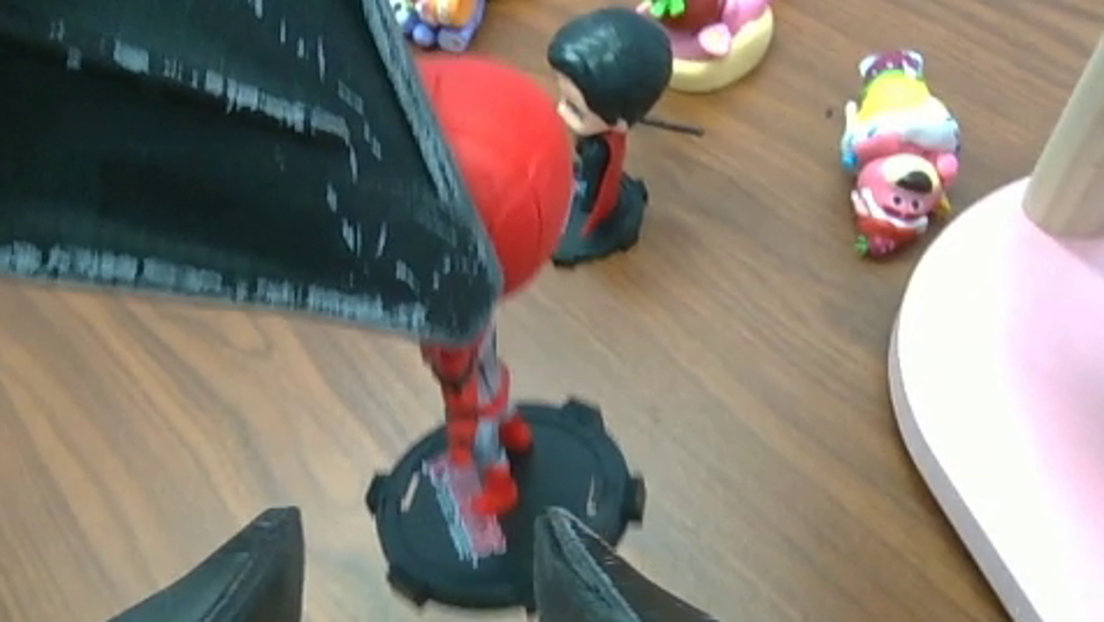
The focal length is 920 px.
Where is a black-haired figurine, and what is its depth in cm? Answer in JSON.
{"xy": [613, 54], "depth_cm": 30.9}
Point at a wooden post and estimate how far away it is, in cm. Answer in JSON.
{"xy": [1091, 165], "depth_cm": 28.3}
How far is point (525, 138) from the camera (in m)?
0.13
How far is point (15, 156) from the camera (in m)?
0.10
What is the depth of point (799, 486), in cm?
31.2
